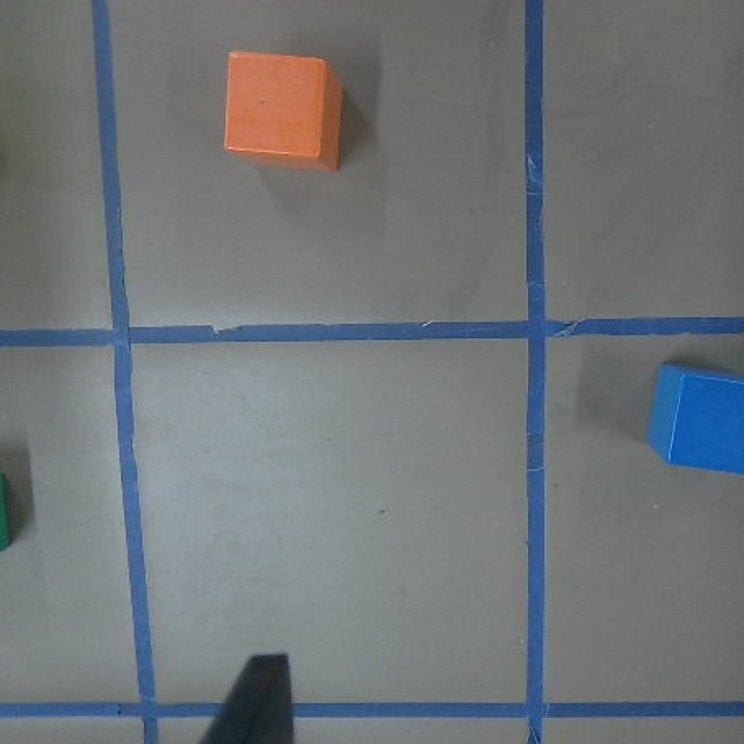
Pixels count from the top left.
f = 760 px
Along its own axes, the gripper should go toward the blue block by one hundred seventeen millimetres to the right and nineteen millimetres up.
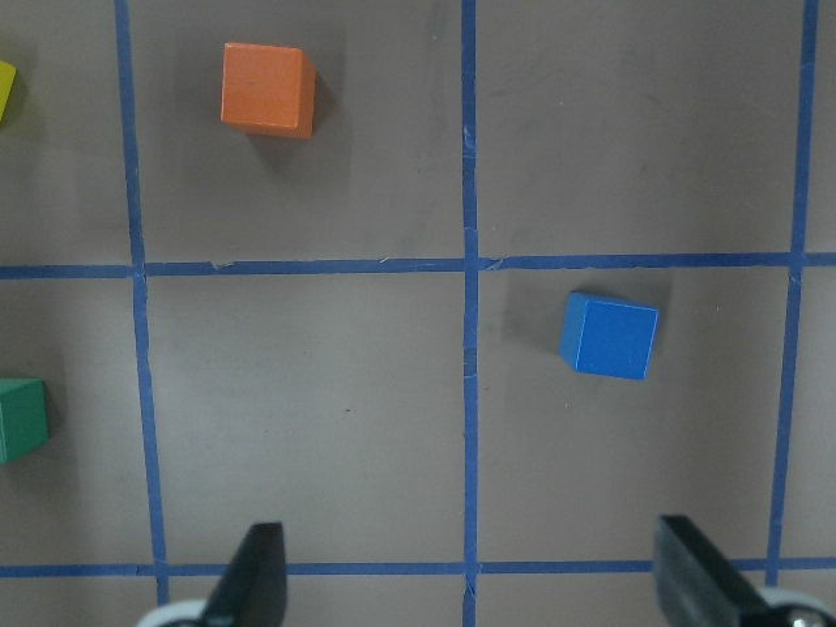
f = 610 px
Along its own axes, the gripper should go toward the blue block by one hundred ten millimetres to the right and nineteen millimetres up.
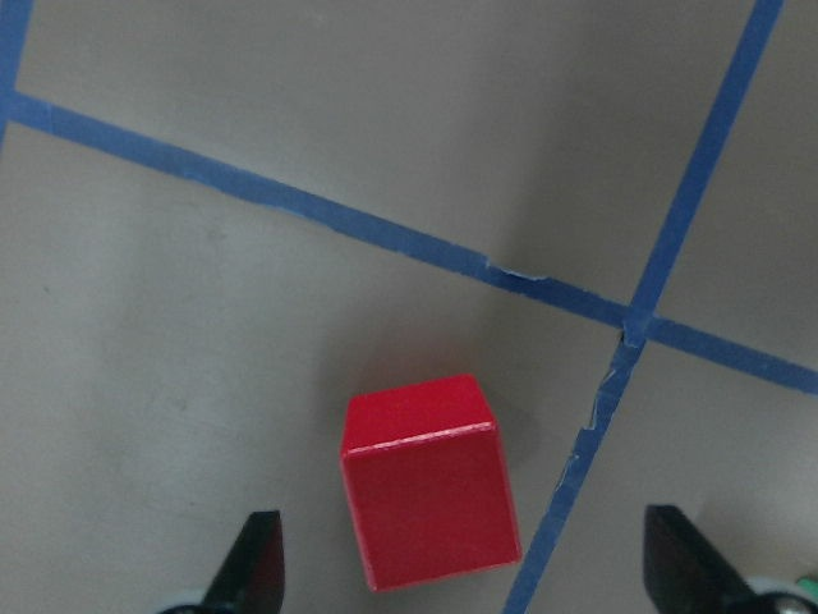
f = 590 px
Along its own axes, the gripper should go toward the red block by ten millimetres to the left and thirteen millimetres up.
